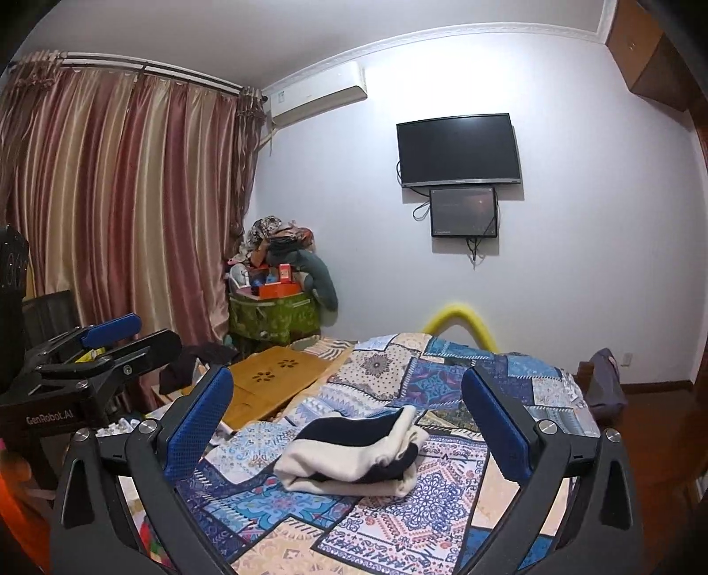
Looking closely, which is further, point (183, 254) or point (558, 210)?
point (183, 254)

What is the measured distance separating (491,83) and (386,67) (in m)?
0.77

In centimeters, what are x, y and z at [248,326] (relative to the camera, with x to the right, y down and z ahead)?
(-68.6, 23.0, 184.4)

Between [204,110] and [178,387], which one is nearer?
[178,387]

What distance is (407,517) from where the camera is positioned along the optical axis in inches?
10.60

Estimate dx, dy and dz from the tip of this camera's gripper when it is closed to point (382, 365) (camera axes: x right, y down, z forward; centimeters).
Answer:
(11.9, 19.8, 74.2)

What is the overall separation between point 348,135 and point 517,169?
116.9 cm

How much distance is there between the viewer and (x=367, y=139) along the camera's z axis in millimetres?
1667

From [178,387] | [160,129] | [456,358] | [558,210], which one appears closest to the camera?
[456,358]

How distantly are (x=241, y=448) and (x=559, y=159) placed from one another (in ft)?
6.33

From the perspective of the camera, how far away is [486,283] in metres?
1.46

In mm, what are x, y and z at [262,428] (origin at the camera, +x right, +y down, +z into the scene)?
(-186, 303, 542)

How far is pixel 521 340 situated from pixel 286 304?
150.0cm

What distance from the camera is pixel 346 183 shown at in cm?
181.2

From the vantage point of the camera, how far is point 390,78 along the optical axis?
1.48m

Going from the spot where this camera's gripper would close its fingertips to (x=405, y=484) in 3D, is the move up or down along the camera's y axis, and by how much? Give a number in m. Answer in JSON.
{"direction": "down", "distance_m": 0.230}

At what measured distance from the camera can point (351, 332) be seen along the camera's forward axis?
1.99 meters

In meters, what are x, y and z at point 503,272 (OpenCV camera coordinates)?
(0.915, -0.127, 1.396)

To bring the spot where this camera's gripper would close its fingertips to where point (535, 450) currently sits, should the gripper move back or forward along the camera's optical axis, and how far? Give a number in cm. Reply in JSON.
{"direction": "back", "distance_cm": 6.7}

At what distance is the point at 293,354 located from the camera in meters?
1.12

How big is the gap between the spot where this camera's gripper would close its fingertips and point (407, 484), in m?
0.30

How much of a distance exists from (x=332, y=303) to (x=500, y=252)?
3.842 ft

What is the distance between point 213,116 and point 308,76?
0.85m

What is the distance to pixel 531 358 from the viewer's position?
2.556 ft

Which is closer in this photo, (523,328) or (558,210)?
(558,210)

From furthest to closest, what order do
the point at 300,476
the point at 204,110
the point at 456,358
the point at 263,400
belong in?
the point at 204,110
the point at 456,358
the point at 263,400
the point at 300,476

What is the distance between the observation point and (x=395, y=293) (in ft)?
5.79
